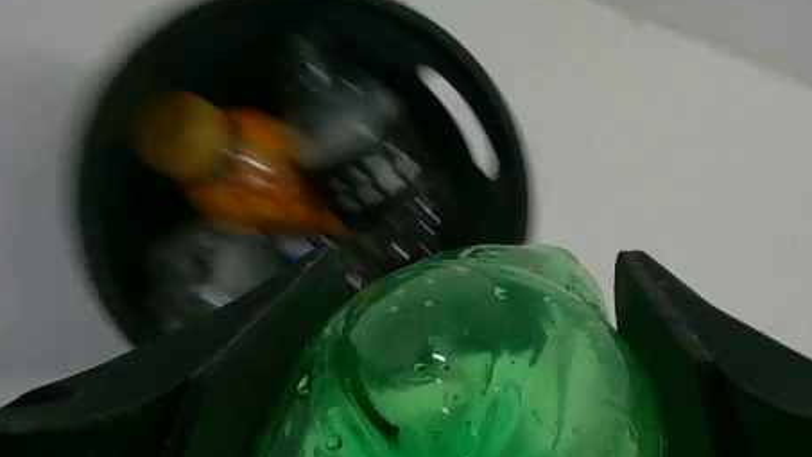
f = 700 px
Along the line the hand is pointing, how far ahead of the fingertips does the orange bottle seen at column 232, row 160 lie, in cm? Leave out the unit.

13.6

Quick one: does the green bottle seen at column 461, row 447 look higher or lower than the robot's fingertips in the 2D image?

lower

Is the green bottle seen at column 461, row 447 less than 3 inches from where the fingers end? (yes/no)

yes

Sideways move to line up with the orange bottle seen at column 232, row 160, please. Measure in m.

0.122 to the left

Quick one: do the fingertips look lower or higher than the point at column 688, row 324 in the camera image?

higher

